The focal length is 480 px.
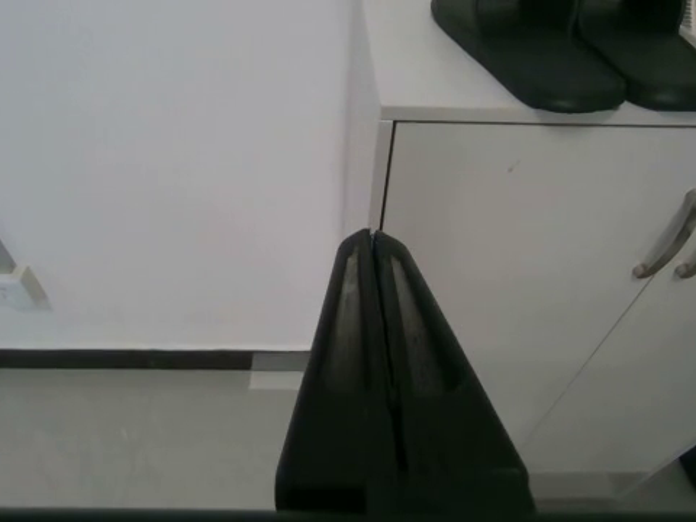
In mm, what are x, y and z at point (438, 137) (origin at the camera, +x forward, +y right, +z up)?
(297, 56, 77)

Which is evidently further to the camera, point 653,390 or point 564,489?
point 564,489

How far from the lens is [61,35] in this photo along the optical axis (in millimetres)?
513

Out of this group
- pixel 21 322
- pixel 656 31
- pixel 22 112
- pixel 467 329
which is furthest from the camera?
pixel 21 322

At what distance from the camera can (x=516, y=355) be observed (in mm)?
494

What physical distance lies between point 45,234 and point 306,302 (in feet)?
1.399

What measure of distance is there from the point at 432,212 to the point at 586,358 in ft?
0.952

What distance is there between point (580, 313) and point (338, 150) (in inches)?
13.71

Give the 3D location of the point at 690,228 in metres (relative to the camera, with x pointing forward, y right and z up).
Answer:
(0.357, 0.254, 0.024)

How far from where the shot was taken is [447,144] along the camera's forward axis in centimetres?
30.1

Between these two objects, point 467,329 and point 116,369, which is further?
point 116,369

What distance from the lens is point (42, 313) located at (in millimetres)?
837

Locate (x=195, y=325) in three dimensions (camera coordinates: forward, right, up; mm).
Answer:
(881, -288, -121)

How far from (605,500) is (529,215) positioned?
767mm

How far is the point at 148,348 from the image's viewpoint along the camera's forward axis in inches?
36.34

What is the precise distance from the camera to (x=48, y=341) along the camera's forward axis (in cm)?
89.6

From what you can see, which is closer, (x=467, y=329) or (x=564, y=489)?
(x=467, y=329)

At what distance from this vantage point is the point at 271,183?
2.158 feet

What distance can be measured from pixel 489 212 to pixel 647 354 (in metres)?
0.304

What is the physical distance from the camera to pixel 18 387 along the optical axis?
3.019 feet

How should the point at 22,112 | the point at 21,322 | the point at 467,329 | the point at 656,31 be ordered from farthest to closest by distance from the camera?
the point at 21,322 > the point at 22,112 > the point at 467,329 > the point at 656,31

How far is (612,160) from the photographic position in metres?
0.321

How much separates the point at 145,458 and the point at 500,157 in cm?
84.2
